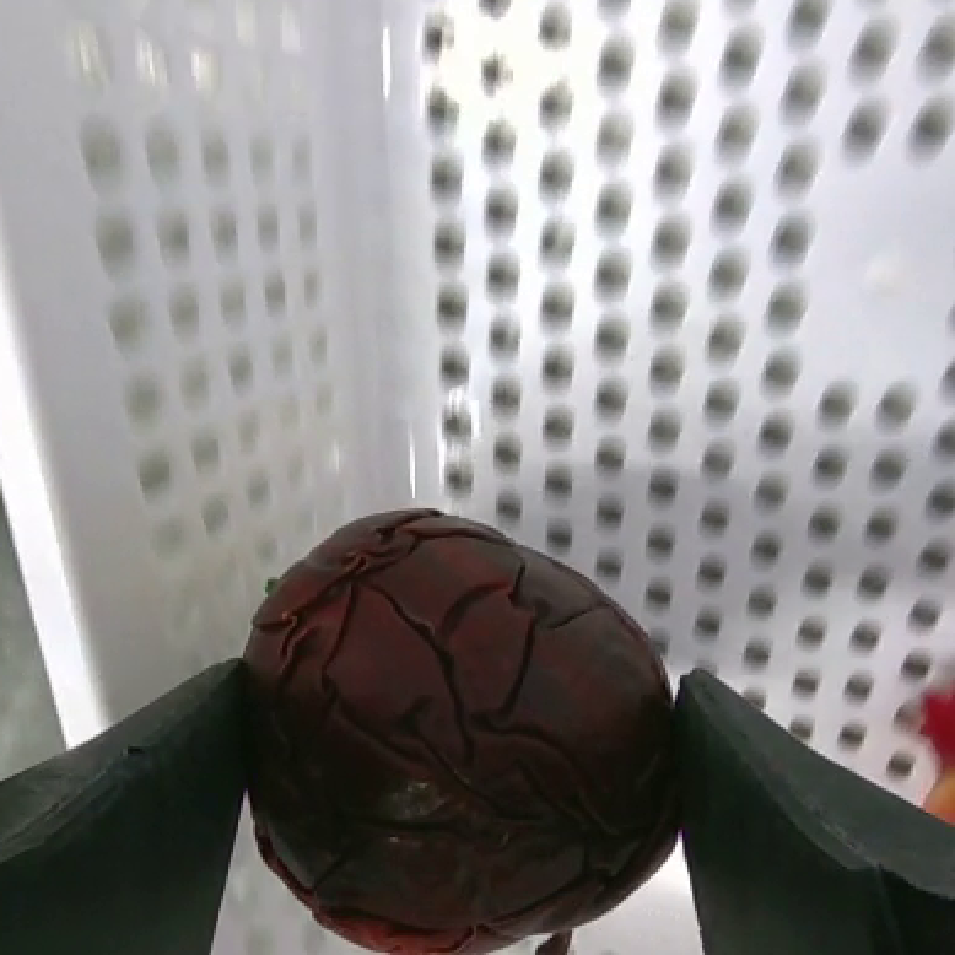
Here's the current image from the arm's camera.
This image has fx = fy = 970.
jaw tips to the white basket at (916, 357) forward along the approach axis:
6.1 cm
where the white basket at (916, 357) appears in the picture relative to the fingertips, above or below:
above
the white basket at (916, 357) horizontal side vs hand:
right
